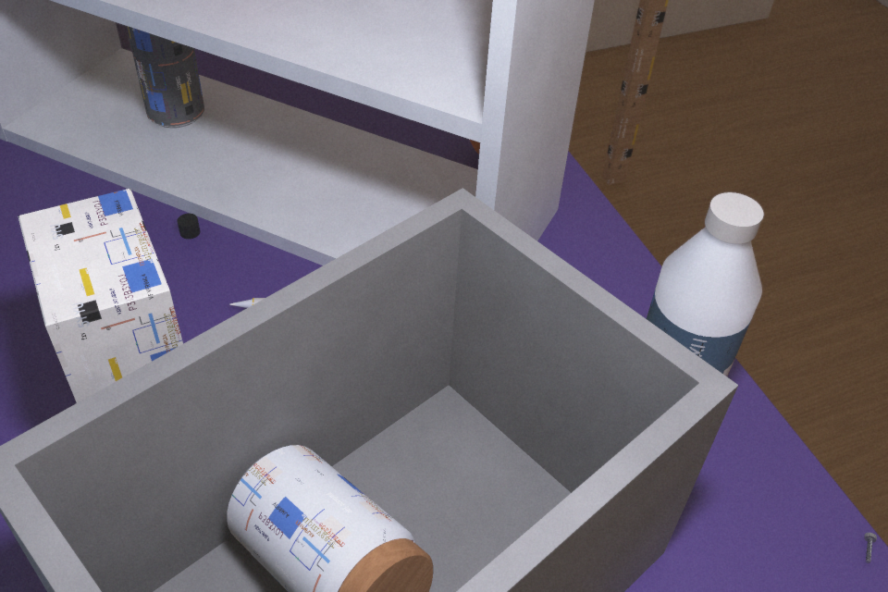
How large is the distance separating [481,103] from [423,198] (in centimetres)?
20.4

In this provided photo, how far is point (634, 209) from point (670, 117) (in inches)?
15.76

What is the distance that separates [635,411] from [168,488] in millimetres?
258

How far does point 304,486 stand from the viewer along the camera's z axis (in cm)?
50.5

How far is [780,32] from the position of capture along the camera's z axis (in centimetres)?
264.4

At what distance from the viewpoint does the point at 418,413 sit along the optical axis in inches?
25.01

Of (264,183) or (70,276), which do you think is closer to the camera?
(70,276)

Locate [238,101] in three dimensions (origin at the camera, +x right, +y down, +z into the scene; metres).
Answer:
(-0.198, -0.188, 0.870)

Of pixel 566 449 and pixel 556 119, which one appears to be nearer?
pixel 566 449

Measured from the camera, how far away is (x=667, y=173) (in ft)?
7.066

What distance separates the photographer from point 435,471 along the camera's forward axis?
23.72 inches

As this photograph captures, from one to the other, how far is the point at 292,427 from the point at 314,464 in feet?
0.097

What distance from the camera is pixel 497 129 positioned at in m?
0.566

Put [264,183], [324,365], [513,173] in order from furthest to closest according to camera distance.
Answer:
[264,183] → [513,173] → [324,365]

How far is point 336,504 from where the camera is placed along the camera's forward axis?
493mm

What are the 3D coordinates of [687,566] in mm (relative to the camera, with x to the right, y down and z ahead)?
(153, 169, 565)

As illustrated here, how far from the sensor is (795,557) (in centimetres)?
57.3

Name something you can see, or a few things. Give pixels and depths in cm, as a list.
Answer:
- bolt (869, 540): 57.8 cm
